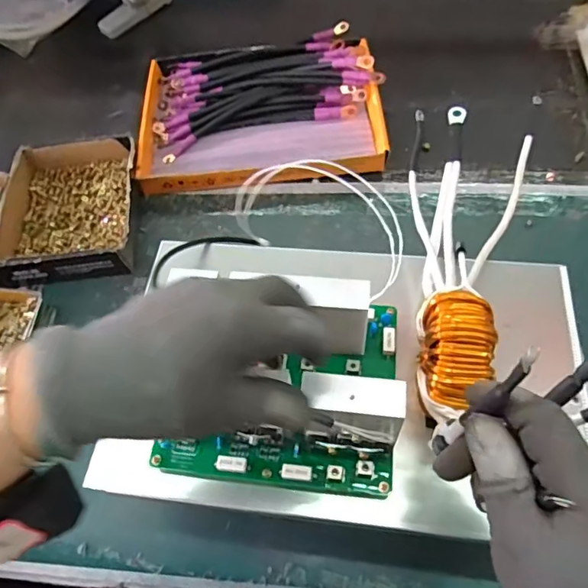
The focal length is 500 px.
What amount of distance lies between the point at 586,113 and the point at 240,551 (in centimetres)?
73.4

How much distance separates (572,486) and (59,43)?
1047 millimetres

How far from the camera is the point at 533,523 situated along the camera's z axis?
0.762ft

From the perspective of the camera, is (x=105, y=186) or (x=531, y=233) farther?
(x=105, y=186)

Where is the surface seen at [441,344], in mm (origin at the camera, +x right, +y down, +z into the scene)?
(101, 34, 346)

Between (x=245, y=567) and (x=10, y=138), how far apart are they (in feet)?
2.35

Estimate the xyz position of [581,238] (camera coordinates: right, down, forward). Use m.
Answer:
(0.360, -0.069, 0.631)

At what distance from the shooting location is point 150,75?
795mm

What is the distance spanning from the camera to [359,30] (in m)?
0.82

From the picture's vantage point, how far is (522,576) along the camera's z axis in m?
0.23

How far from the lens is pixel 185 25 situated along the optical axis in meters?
0.92

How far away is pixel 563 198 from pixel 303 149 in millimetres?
356

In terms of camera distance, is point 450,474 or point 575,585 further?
point 450,474

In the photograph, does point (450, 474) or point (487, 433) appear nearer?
point (487, 433)

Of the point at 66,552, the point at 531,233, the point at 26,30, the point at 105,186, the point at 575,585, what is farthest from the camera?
the point at 26,30

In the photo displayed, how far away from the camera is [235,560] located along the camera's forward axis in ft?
1.58

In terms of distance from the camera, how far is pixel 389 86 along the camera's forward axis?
30.33 inches

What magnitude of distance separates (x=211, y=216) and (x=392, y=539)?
1.484 ft

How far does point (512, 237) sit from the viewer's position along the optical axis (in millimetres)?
633

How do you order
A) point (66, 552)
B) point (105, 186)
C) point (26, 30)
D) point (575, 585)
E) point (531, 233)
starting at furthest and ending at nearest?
point (26, 30) → point (105, 186) → point (531, 233) → point (66, 552) → point (575, 585)

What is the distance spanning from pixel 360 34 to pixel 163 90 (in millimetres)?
332

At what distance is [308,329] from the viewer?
281 mm

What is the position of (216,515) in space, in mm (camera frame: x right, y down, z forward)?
(-77, 220, 499)
